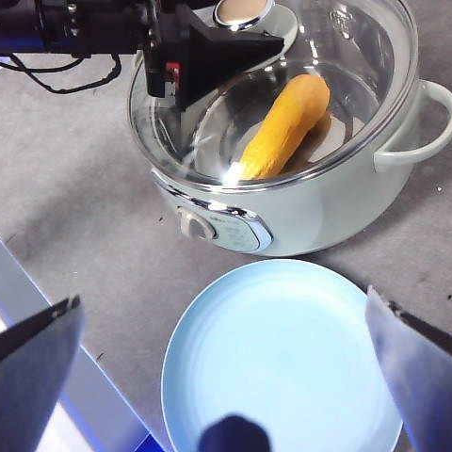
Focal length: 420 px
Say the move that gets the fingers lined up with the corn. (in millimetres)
Right: 52 mm; up: 16 mm.
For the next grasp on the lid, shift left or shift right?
Right.
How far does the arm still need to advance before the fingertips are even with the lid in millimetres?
Approx. 333 mm.
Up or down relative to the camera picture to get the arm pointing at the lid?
Up.
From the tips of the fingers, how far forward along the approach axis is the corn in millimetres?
Approx. 269 mm.
